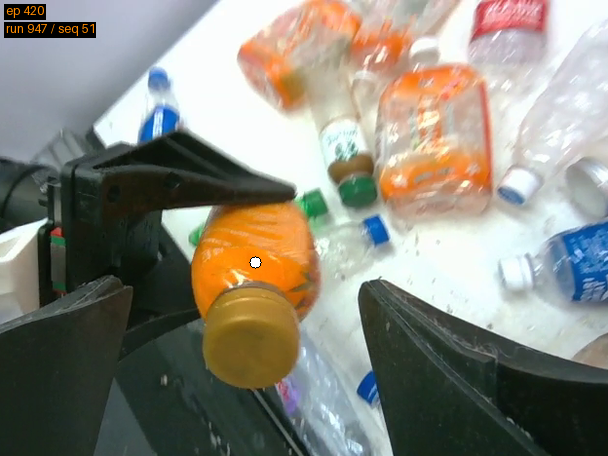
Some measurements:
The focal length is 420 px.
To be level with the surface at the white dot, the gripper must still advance 3 centimeters.
